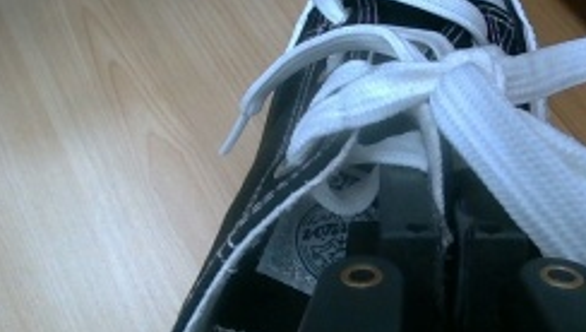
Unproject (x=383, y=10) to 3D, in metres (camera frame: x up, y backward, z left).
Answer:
(0.049, -0.164, -0.029)

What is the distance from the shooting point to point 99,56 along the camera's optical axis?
35.0cm

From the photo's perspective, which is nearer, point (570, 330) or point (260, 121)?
point (570, 330)

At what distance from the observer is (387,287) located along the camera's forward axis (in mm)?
69

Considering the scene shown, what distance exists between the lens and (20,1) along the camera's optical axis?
377 millimetres

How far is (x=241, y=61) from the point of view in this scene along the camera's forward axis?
33.4 cm

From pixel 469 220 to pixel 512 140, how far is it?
0.055 ft

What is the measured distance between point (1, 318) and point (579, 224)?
297 millimetres

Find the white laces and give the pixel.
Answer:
(471,99)

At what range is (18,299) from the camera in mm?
296

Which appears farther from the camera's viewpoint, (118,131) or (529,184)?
(118,131)

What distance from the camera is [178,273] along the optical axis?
0.29 m

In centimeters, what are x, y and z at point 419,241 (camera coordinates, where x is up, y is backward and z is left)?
(-1.1, -7.7, -1.9)

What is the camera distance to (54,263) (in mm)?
301

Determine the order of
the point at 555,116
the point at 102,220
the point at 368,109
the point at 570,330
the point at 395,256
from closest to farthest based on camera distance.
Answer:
the point at 570,330 → the point at 395,256 → the point at 368,109 → the point at 555,116 → the point at 102,220

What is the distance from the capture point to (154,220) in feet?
0.99

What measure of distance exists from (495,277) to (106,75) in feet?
1.02

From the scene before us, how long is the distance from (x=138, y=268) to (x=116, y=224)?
0.03 metres
